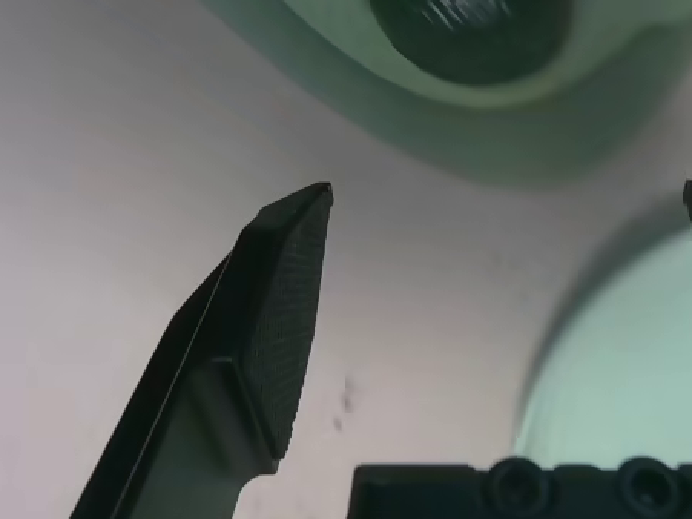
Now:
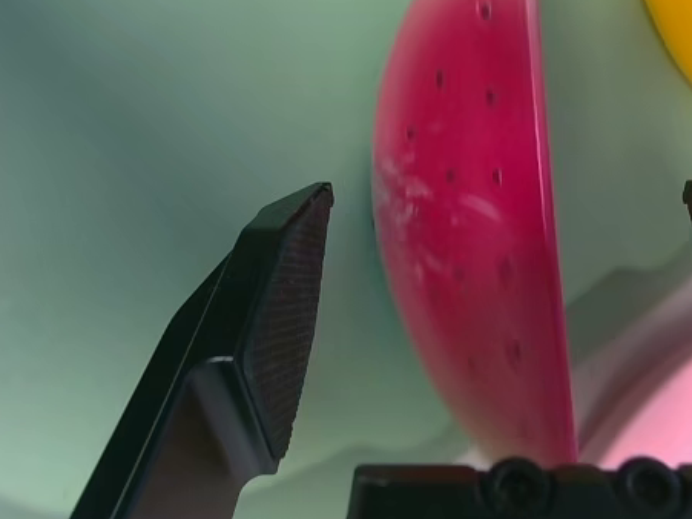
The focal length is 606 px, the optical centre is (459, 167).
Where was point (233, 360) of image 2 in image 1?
on the gripper
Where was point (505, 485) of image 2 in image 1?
on the gripper
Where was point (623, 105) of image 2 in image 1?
out of view
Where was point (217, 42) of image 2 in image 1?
out of view
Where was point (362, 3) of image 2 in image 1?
out of view
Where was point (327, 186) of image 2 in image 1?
on the gripper
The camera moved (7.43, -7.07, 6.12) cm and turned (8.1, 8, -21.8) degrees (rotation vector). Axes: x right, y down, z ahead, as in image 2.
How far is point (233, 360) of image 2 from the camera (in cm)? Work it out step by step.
In image 1: it moves with the camera, so can't triangulate
Depth by eye ≈ 7.7 cm
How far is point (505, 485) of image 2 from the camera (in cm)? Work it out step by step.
In image 1: it moves with the camera, so can't triangulate
Depth by eye ≈ 6.2 cm
